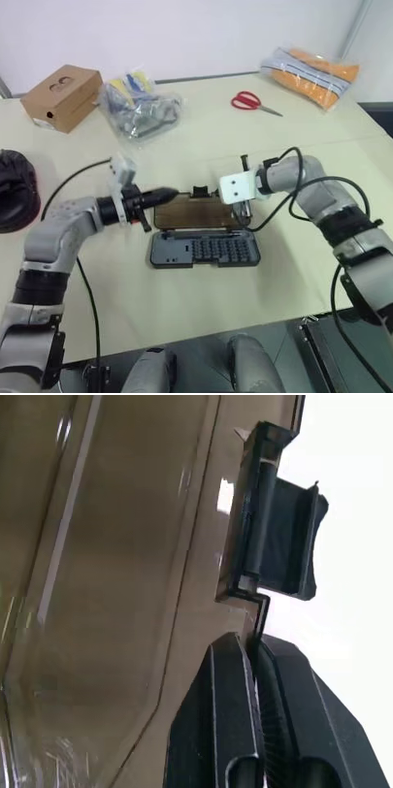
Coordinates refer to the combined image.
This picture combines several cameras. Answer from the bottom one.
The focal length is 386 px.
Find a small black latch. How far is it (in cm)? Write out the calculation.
Position in the image: (279, 541)
Opposite edges: (232, 508), (321, 521)
Span in pixels = √((321 - 232)² + (521 - 508)²) = 90 px
Real span ≈ 2.3 cm
Distance from the camera = focal length × real span / span in pixels = 386 × 2.3 / 90 = 9.9 cm
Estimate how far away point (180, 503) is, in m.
0.131
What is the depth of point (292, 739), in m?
0.062
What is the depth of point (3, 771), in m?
0.105
